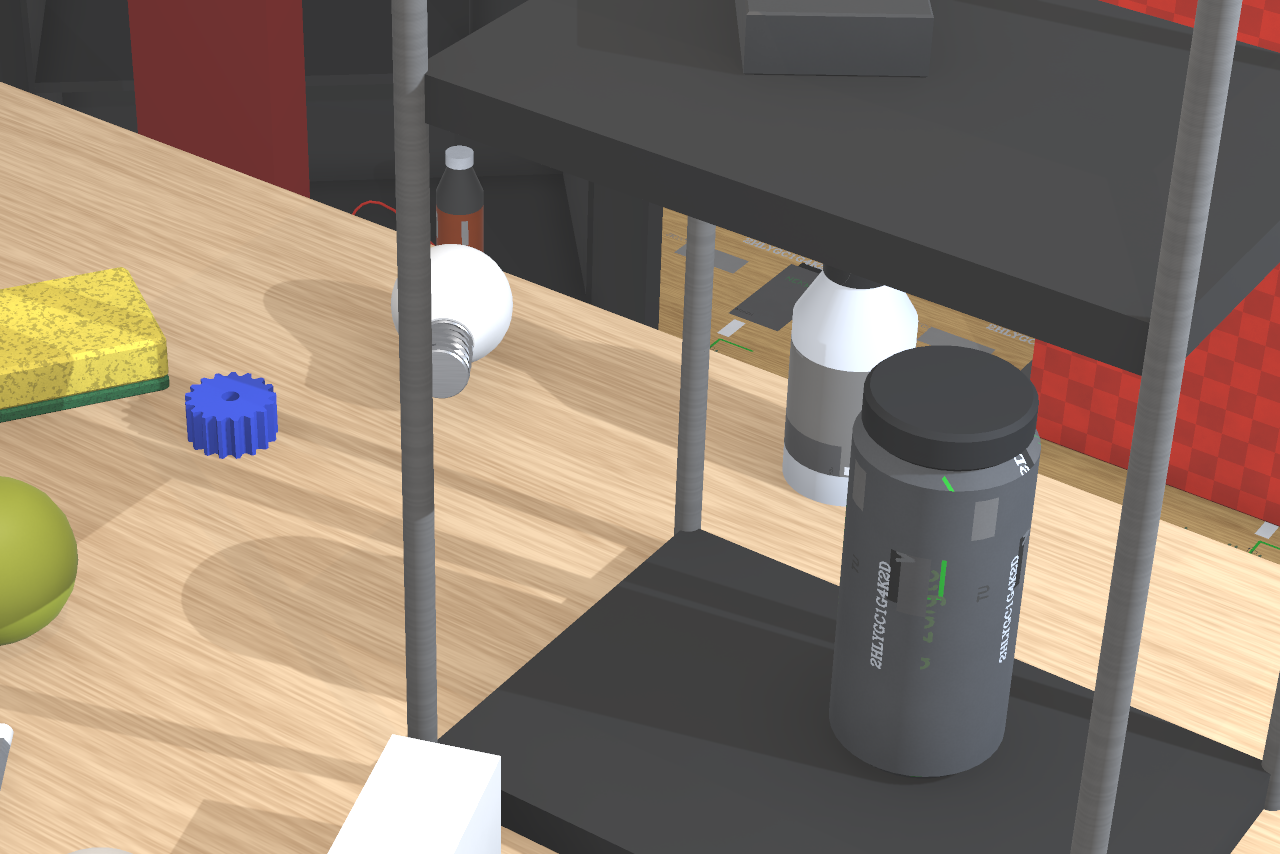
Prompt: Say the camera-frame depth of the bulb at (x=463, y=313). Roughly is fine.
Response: 125 centimetres

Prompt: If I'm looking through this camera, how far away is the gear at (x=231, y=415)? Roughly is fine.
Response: 121 centimetres

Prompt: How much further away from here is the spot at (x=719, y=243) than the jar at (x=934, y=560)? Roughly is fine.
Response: 225 centimetres

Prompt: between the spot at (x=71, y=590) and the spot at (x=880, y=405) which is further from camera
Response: the spot at (x=71, y=590)

